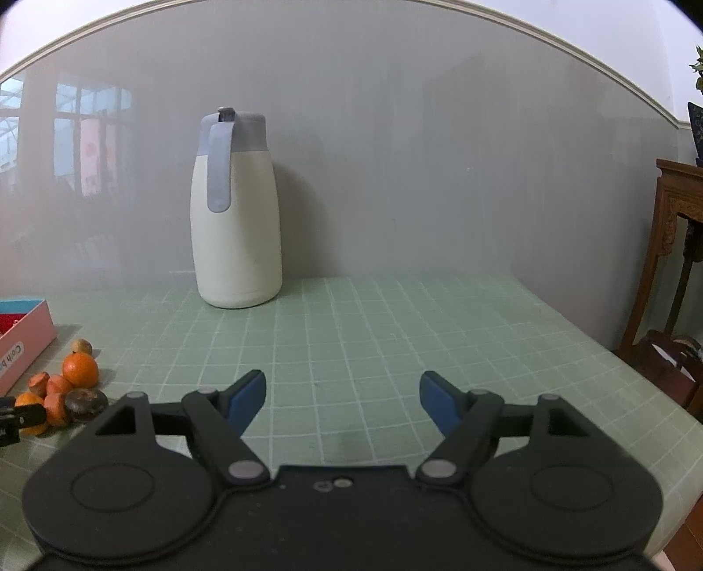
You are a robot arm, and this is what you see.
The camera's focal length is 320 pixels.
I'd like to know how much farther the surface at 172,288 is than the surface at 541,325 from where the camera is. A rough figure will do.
10 cm
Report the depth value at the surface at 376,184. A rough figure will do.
53 cm
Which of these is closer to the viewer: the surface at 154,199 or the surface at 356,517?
The surface at 356,517
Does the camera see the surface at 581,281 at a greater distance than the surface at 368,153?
Yes
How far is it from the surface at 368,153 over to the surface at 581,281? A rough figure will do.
61 cm
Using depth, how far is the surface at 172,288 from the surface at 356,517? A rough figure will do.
56 cm
